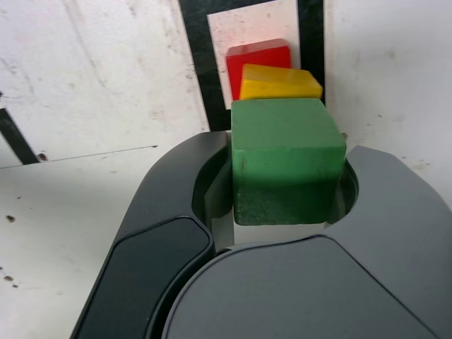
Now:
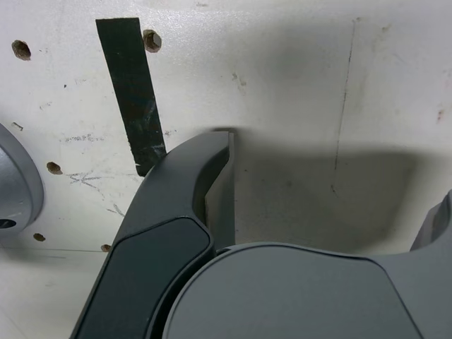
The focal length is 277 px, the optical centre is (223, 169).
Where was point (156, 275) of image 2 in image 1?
on the gripper
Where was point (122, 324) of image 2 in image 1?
on the gripper
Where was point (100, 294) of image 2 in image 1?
on the gripper
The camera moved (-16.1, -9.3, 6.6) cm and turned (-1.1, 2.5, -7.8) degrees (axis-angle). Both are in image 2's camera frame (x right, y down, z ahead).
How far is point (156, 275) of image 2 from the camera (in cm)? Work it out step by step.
Same point in image 1: it moves with the camera, so can't triangulate
Depth by eye ≈ 6.2 cm
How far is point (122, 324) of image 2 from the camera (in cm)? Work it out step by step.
Same point in image 1: it moves with the camera, so can't triangulate
Depth by eye ≈ 5.5 cm
